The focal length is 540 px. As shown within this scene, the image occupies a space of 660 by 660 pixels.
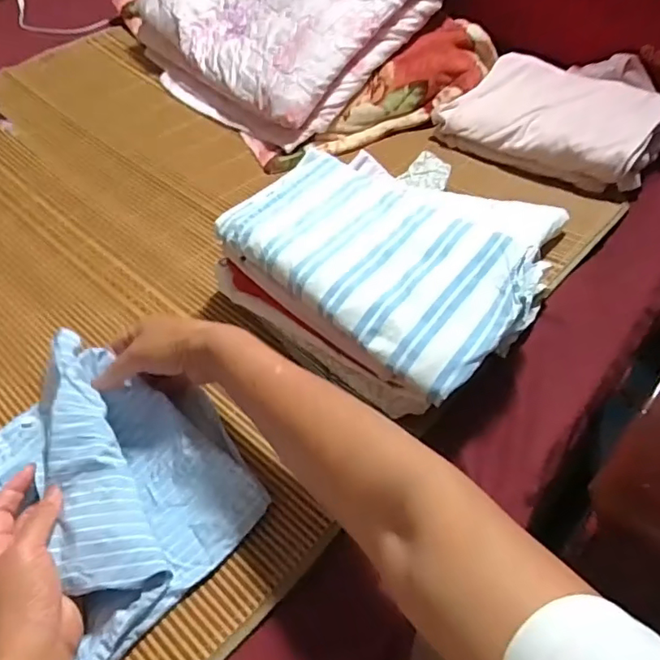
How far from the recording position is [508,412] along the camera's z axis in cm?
51.6

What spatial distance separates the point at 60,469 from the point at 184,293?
0.837ft

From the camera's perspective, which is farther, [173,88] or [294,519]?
[173,88]

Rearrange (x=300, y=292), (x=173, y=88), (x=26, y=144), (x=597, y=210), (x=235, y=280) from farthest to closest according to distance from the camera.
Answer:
(x=173, y=88)
(x=26, y=144)
(x=597, y=210)
(x=235, y=280)
(x=300, y=292)

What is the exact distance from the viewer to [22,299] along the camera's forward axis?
0.657m

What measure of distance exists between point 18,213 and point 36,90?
312mm

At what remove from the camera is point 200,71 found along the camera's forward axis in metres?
0.899

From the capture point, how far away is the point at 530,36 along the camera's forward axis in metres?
0.822

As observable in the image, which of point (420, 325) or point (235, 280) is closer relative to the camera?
point (420, 325)

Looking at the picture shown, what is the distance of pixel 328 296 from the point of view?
1.651ft

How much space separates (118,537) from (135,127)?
69.8 cm

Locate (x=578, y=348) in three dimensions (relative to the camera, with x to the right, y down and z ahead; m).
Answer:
(0.255, 0.019, 0.554)

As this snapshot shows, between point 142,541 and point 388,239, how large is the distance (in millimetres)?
344

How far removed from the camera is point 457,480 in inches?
12.72

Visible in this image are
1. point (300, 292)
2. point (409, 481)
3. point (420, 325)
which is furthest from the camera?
point (300, 292)

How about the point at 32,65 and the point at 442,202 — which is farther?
the point at 32,65

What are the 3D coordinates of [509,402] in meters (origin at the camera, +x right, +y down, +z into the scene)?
(0.174, 0.070, 0.522)

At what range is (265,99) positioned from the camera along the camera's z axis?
813mm

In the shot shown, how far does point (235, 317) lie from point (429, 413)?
0.248 m

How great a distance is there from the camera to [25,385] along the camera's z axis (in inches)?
22.59

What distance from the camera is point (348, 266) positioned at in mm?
520

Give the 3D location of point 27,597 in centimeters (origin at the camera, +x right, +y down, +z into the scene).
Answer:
(-20.6, 18.2, 37.5)

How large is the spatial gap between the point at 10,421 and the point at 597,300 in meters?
0.623
